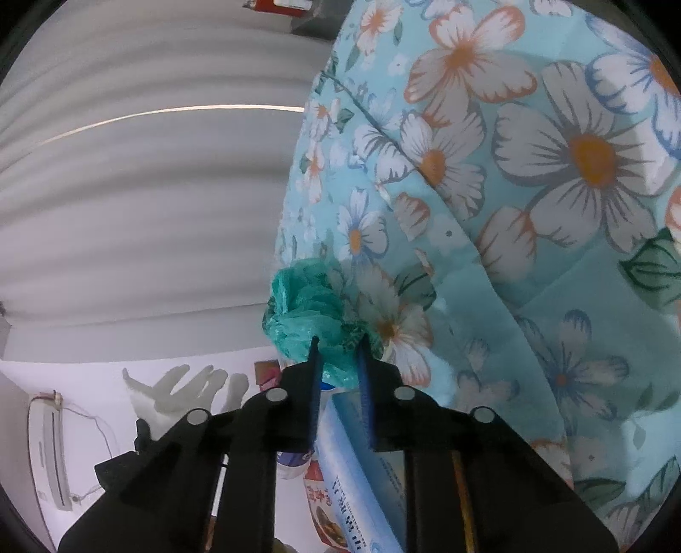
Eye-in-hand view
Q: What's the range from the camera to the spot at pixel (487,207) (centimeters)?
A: It's roughly 8.6 cm from the lens.
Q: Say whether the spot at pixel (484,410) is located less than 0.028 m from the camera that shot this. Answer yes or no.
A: No.
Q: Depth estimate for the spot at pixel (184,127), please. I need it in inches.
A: Approximately 25.5 in.
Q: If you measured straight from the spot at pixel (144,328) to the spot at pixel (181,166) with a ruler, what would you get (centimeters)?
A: Looks like 89.5 cm.
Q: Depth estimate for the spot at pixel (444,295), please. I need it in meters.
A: 0.107 m from the camera.
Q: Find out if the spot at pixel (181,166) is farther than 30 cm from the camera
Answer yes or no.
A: Yes.
